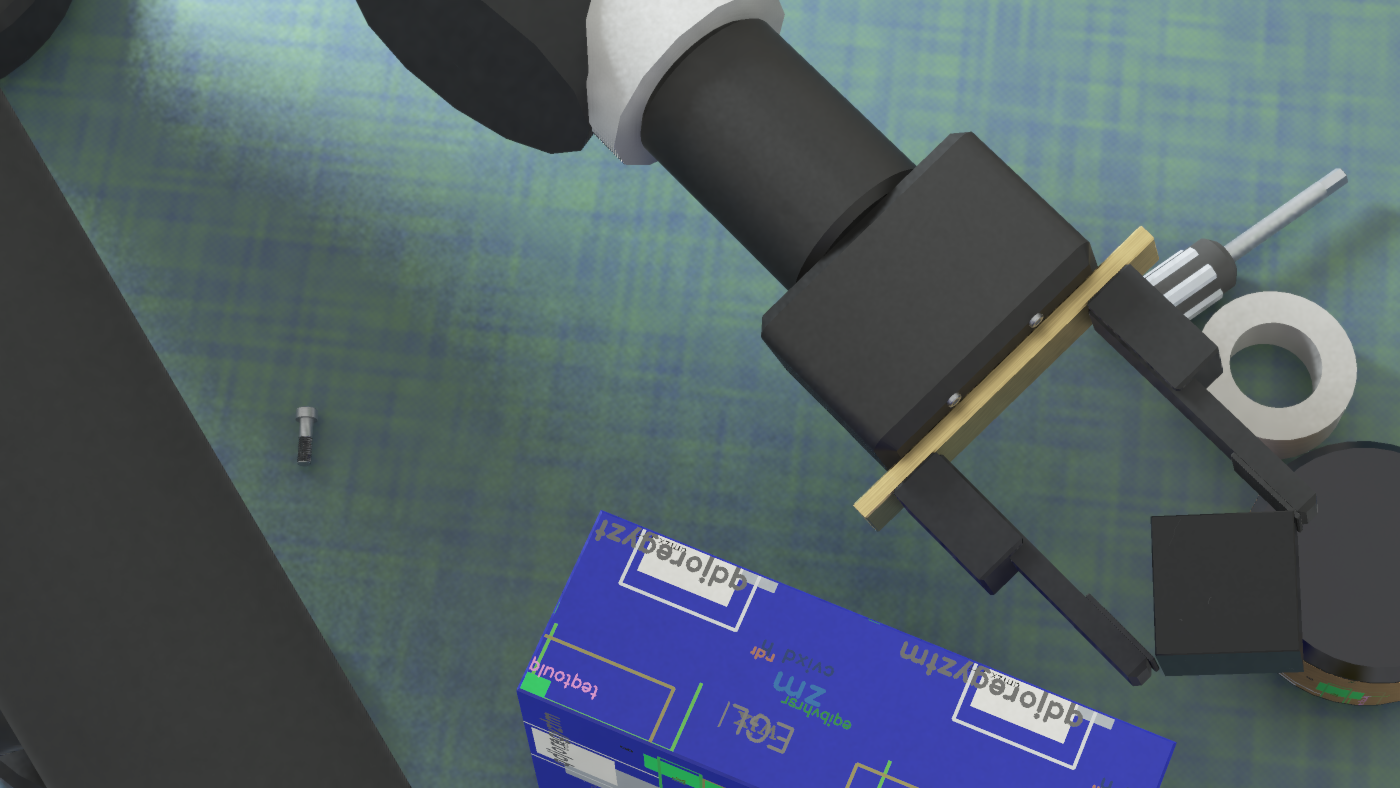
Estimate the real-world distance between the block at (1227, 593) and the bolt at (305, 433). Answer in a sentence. I'd say 34.7 centimeters.
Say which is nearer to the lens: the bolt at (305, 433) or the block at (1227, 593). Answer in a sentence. The block is nearer.
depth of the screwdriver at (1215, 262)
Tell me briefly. Approximately 105.8 centimeters.
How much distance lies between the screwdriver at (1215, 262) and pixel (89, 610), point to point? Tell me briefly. Around 55.0 centimeters, point to point.
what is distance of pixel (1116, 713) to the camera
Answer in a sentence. The camera is 101.9 centimeters from pixel (1116, 713).
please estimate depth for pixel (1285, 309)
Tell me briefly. Around 105.3 centimeters.
